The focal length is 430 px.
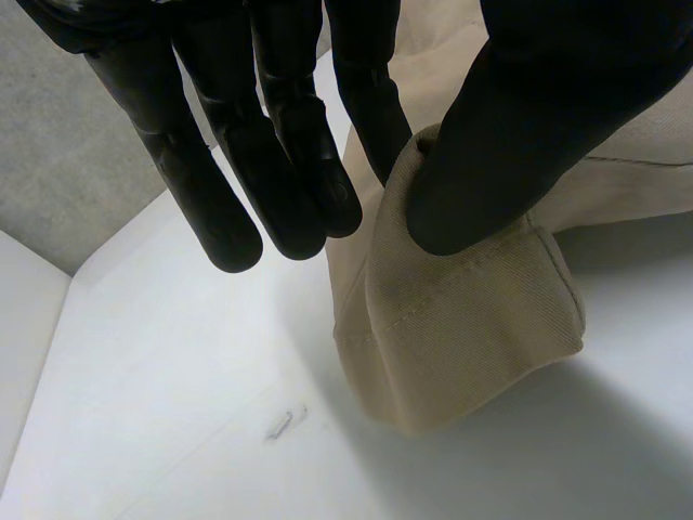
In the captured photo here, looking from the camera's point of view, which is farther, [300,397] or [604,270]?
[300,397]

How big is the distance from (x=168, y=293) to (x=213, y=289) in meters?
0.077

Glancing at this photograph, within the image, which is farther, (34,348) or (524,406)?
(34,348)

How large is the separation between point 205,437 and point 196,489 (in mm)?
28

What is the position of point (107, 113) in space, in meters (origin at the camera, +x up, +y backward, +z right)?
(0.219, -0.614, -0.349)

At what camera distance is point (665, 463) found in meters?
0.124

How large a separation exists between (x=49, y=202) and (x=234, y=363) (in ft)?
1.798

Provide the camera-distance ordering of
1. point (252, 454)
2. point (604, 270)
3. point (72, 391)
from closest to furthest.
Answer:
point (604, 270), point (252, 454), point (72, 391)

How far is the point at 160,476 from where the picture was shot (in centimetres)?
24.0

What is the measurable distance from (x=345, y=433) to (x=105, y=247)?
0.612 m

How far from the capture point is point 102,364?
1.260 ft

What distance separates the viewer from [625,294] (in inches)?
6.40

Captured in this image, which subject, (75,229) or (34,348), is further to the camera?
(75,229)

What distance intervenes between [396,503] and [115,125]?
660 millimetres

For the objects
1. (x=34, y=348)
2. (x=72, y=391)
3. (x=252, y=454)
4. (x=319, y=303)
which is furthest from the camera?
(x=34, y=348)

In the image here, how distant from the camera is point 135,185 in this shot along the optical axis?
0.670 metres

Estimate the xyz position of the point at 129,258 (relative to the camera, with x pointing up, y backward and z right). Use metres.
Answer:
(0.007, -0.550, -0.283)

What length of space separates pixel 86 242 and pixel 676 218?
2.460 feet

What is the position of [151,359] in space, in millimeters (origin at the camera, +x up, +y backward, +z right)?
(-76, -336, -156)

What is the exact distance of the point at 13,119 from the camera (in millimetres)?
576

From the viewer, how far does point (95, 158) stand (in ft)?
2.078

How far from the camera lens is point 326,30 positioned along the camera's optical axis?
2.229 ft

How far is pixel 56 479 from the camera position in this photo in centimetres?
30.4
